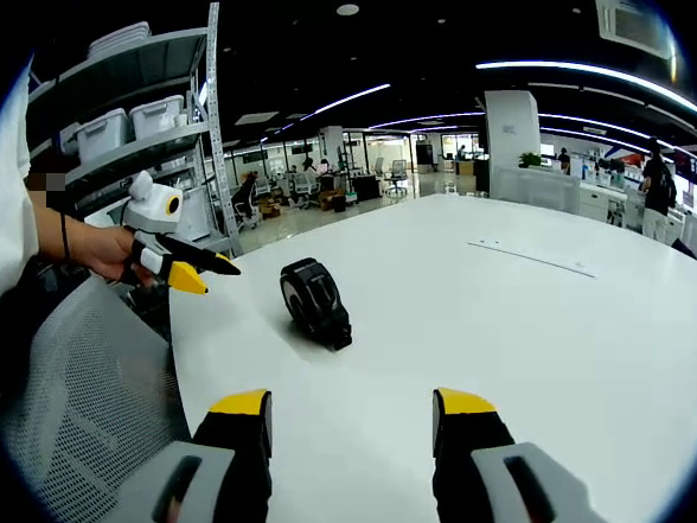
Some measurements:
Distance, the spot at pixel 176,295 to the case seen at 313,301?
0.400 m

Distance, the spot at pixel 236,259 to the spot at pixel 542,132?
7.085 m

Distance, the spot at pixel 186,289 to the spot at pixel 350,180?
5.193 m

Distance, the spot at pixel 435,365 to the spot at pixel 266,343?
0.201 m

